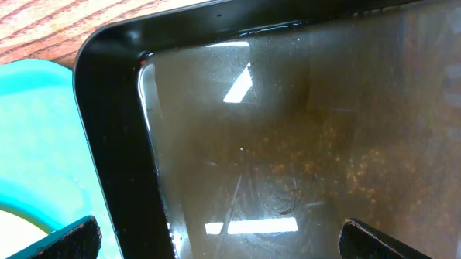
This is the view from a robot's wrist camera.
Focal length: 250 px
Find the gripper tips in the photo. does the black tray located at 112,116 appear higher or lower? The black tray located at 112,116 is higher in the photo.
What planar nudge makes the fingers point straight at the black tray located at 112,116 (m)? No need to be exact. Move 0.05m to the left and 0.03m up.
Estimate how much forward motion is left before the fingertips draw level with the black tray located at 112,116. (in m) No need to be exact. 0.05m ahead.
